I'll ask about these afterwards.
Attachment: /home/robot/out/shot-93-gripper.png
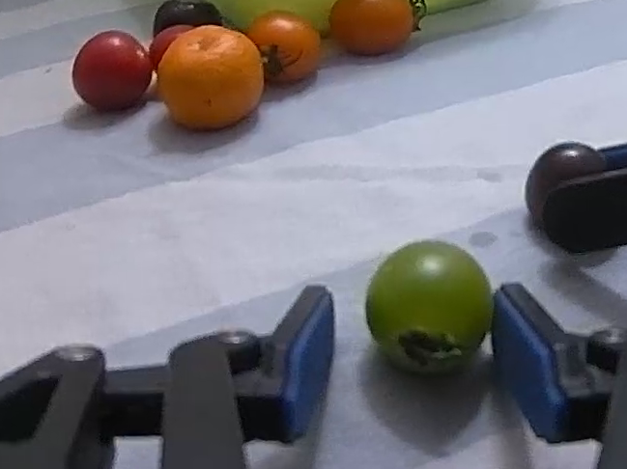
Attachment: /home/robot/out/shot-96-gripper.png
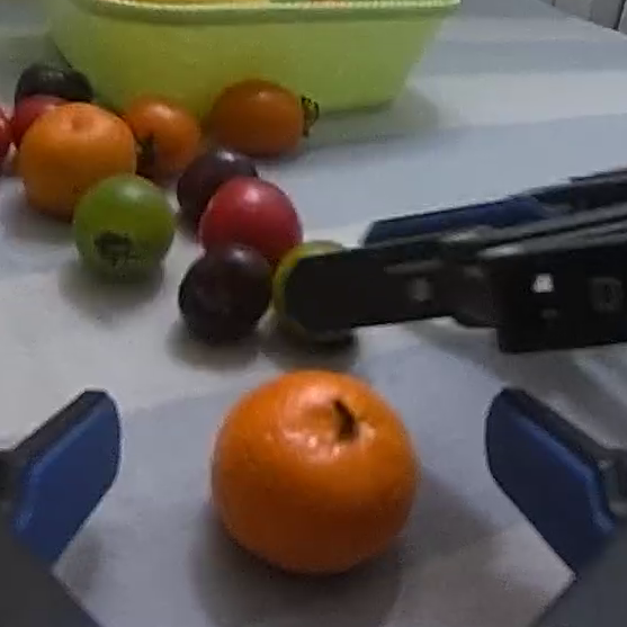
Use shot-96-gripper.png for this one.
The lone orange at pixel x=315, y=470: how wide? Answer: about 3.7 cm
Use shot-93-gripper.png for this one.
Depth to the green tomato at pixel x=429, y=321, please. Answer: about 14.5 cm
